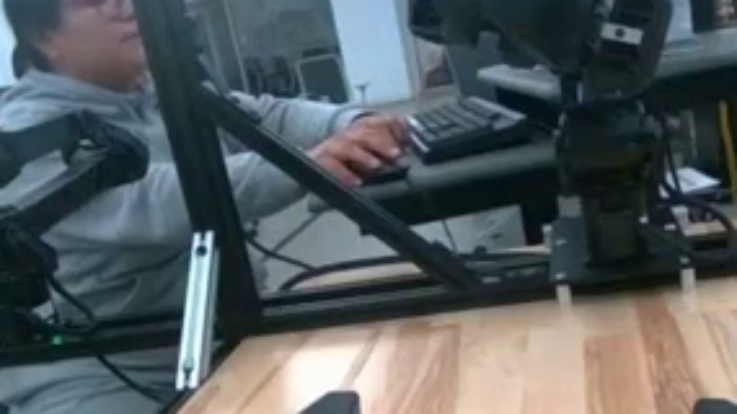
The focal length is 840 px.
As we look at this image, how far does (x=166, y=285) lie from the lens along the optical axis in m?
0.951

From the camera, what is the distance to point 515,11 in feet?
1.723

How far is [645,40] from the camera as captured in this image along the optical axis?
53.2cm

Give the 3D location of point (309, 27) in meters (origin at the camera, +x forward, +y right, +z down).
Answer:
(4.841, -0.314, -0.983)

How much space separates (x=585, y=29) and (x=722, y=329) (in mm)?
246

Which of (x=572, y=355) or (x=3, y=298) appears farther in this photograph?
(x=3, y=298)

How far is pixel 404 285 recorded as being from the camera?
807mm

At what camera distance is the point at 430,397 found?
0.591 m

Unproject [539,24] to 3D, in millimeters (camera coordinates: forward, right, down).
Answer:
(528, 107, -112)

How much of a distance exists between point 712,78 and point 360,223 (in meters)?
0.567

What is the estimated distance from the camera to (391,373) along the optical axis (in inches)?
25.53

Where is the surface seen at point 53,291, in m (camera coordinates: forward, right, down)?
(0.902, -0.324, 0.089)

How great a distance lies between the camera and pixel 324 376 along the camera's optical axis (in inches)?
26.41

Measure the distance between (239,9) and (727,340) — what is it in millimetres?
4509

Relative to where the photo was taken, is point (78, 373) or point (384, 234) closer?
point (384, 234)

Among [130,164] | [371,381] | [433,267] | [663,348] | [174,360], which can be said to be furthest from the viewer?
[130,164]

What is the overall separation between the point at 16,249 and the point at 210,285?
23.3 cm

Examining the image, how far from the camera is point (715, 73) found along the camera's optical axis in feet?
3.491

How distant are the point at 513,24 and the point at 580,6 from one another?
1.71 inches

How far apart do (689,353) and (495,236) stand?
19.53 inches

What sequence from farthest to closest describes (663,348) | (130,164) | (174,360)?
(130,164), (174,360), (663,348)

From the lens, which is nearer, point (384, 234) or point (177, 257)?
point (384, 234)

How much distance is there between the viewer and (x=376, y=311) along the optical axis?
30.75 inches
